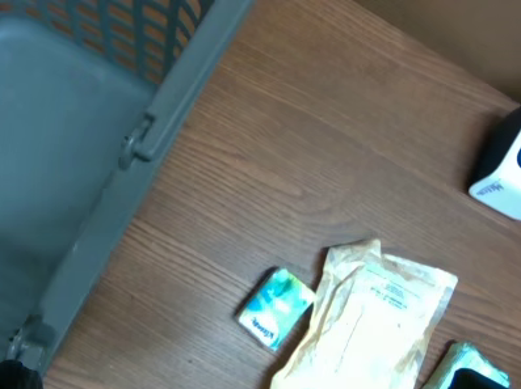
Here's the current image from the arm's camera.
Would a person facing the camera need to reach to their right to get the beige pouch?

no

Poking the beige pouch so it moves away from the image's vertical centre line: left or right side?

left

Which direction, right or left, would the small teal packet @ (281,300) travel in this view if relocated farther from the gripper on the same side?

right

